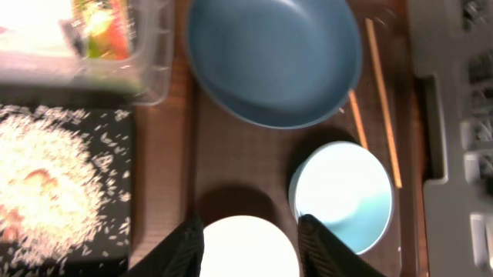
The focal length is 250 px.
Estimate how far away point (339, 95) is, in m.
0.289
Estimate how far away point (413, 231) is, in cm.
32.2
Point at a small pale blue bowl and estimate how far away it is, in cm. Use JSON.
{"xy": [341, 188], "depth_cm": 30.3}
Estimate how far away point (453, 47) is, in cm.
31.7
